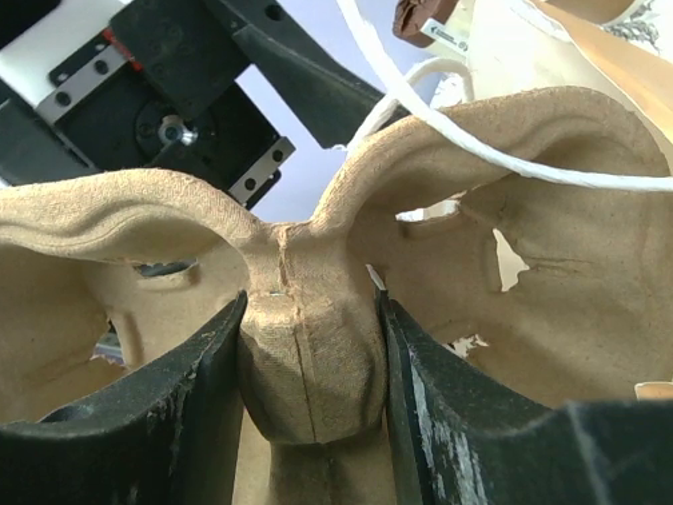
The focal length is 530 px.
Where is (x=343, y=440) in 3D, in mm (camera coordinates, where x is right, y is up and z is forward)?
(2, -45, 127)

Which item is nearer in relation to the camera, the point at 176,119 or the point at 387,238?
the point at 387,238

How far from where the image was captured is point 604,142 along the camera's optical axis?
13.3 cm

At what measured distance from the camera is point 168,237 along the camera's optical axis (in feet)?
0.425

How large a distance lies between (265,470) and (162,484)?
68 millimetres

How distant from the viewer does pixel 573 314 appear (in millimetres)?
157

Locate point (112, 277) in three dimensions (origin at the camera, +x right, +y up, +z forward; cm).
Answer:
(-6.5, -0.7, 15.3)

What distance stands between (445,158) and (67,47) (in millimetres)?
170

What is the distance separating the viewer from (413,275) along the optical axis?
15.9 cm

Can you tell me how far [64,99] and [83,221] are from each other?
11.3 centimetres

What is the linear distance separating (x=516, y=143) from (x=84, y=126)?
0.560ft

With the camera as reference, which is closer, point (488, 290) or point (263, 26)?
point (488, 290)

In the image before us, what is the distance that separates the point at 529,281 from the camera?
161 mm

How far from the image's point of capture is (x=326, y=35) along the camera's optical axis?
74.5 centimetres

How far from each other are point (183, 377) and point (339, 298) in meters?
0.039

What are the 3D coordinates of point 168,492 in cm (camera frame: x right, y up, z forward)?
(-2.2, -3.1, 6.9)

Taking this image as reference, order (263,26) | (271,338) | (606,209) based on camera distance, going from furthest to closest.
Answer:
(263,26) → (606,209) → (271,338)

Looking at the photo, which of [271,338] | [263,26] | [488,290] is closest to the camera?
[271,338]

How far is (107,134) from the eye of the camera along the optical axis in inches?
8.48

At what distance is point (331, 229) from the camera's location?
11.4 centimetres

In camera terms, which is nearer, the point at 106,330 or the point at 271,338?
the point at 271,338

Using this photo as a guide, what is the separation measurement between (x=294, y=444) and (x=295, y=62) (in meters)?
0.145

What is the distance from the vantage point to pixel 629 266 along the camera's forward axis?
14.4cm
